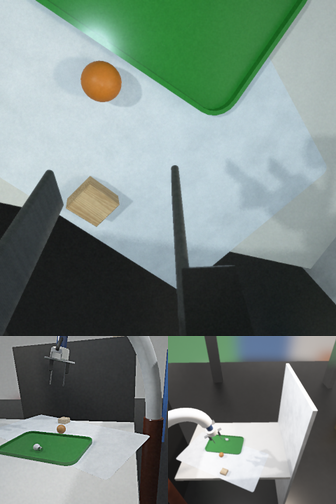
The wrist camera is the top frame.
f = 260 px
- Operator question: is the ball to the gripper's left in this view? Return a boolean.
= True
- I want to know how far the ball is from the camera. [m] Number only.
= 0.248
